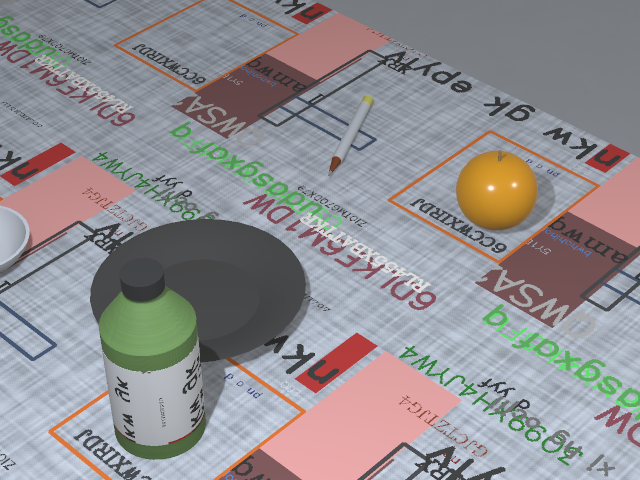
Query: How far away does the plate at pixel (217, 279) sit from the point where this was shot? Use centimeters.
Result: 117.7 cm
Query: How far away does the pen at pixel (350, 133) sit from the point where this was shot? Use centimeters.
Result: 132.2 cm
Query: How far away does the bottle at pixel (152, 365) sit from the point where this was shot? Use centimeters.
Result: 97.1 cm
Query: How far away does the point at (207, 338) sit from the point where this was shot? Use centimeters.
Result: 112.3 cm
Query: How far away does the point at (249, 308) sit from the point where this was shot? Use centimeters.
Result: 114.9 cm
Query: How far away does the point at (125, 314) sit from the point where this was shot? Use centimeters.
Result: 96.6 cm
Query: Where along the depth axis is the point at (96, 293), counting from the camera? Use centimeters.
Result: 114.7 cm
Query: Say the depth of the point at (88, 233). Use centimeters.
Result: 123.1 cm
